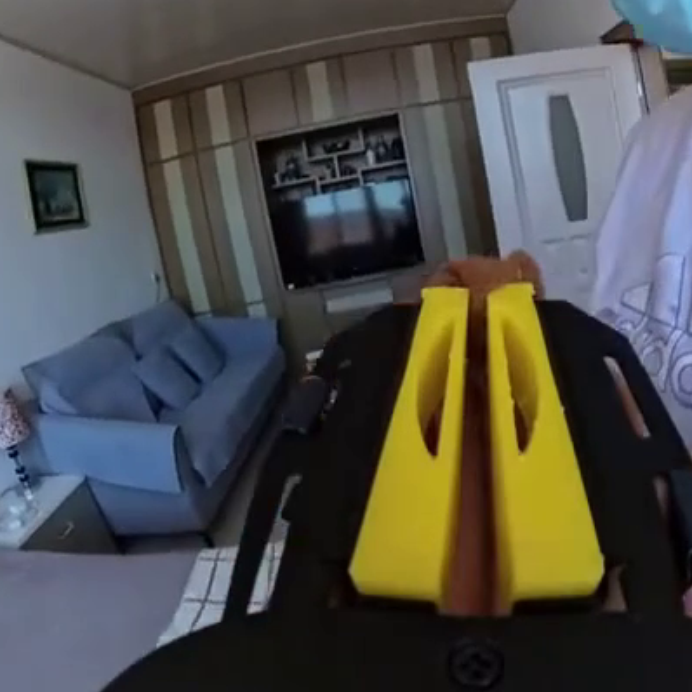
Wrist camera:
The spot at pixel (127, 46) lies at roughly 122.3 inches from the camera.
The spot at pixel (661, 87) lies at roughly 79.8 inches from the camera.
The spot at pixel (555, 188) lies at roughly 95.9 inches from the camera.
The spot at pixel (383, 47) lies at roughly 151.8 inches from the camera.
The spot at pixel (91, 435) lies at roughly 93.2 inches from the camera.
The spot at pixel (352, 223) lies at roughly 172.5 inches from the camera.
